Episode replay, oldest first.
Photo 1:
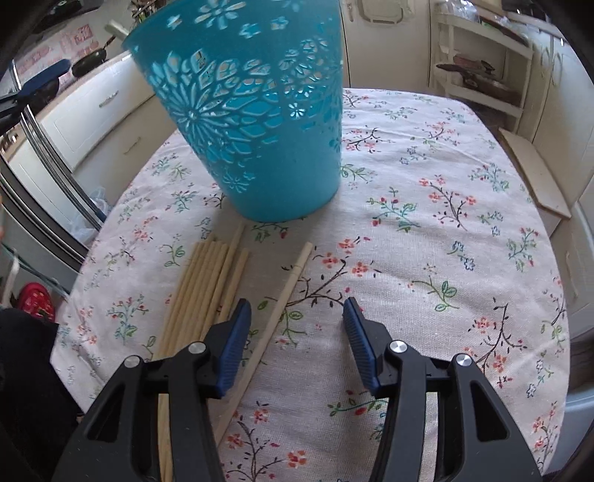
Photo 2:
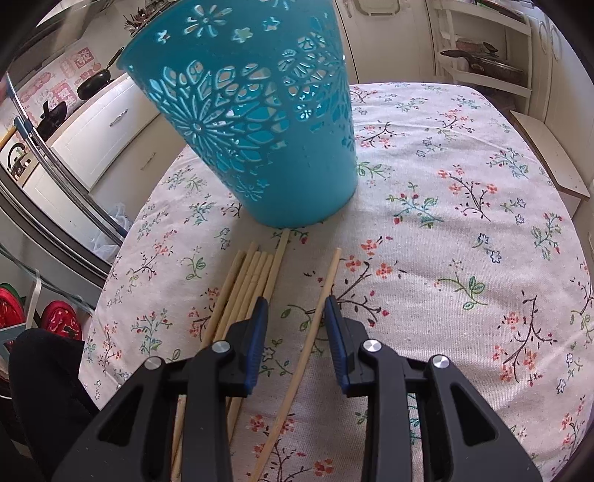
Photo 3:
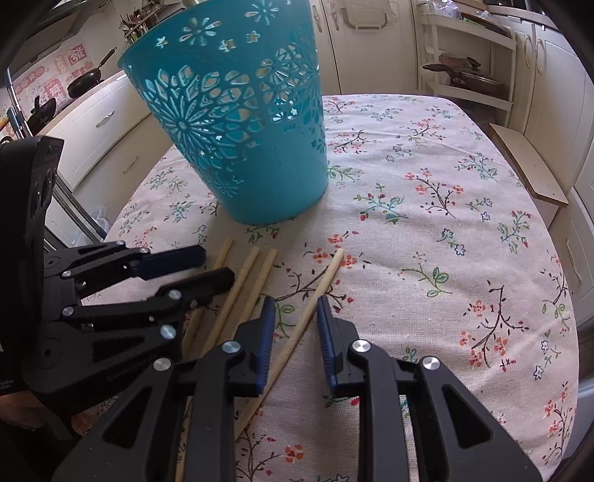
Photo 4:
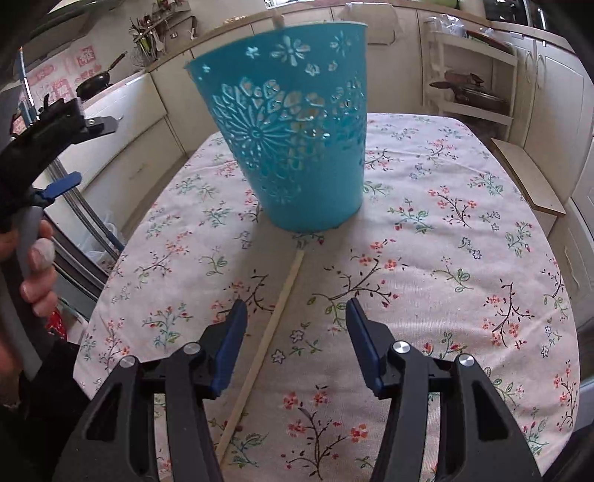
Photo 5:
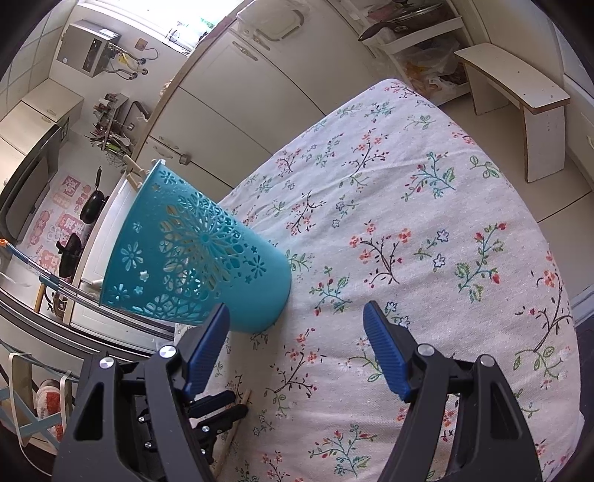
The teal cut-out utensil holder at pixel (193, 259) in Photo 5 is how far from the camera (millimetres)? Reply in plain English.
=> Depth: 145 mm.
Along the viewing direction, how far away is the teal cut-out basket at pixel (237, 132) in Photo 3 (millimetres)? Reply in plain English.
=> 108 mm, roughly.
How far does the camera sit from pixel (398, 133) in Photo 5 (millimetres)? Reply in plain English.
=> 194 mm from the camera.
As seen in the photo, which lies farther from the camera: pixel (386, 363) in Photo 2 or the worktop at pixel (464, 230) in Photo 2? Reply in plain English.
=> The worktop at pixel (464, 230) in Photo 2 lies farther out.
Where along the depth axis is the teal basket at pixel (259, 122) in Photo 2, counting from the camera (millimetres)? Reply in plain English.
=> Roughly 92 mm from the viewpoint.
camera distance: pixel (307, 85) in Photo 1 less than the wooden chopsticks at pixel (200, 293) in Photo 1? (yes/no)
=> Yes.
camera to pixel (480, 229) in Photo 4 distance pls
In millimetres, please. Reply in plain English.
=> The depth is 155 mm.
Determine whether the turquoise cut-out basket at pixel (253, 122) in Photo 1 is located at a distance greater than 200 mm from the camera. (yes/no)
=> No.
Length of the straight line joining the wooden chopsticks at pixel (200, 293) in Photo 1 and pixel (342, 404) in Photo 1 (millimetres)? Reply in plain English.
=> Around 115 mm, point to point.
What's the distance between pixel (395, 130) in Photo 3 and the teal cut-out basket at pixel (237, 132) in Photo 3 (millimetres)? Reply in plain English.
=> My estimate is 197 mm.
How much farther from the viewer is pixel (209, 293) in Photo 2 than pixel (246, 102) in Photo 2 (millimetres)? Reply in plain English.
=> Something like 78 mm.
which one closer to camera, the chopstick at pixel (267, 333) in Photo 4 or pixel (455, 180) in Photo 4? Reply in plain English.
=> Closer: the chopstick at pixel (267, 333) in Photo 4
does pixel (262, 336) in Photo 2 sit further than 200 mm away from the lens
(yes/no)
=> No.
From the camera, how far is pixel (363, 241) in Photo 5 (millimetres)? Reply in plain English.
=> I'd estimate 180 mm.
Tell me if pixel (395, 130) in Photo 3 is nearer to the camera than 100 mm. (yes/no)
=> No.
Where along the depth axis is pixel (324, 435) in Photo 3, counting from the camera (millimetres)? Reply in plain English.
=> Around 83 mm.
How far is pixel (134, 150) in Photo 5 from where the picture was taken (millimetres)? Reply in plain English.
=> It's 1025 mm away.
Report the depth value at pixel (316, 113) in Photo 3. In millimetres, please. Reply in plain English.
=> I'd say 129 mm.
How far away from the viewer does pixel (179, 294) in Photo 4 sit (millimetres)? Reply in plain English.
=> I'd estimate 181 mm.
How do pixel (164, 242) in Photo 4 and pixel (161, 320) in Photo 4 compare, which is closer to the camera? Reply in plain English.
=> Pixel (161, 320) in Photo 4 is nearer.
